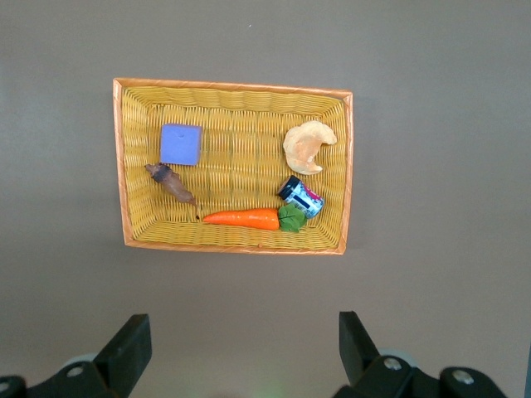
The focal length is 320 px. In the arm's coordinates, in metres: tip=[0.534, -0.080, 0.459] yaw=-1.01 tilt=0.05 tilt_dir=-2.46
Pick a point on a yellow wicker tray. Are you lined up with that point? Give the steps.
Yellow wicker tray: at (232, 246)
Spot straight below the gripper: (258, 193)
Gap right in the picture ≈ -0.045 m
Gap up in the picture ≈ -0.087 m
Picture right, in the arm's axes = (cos(yaw), sin(yaw)) = (cos(-1.01), sin(-1.01)) = (0.532, -0.847)
Picture up, in the arm's axes = (-sin(yaw), cos(yaw)) = (0.847, 0.532)
Move = gap right × picture right + gap up × picture up = -0.045 × (0.532, -0.847) + (-0.087) × (0.847, 0.532) = (-0.098, -0.008) m
Goal = tip + move = (0.534, -0.080) + (-0.098, -0.008) = (0.436, -0.088) m
Distance to move = √((-0.098)² + (-0.008)²) = 0.098 m
Lined up (within 0.02 m)? 0.098 ≥ 0.02, so no
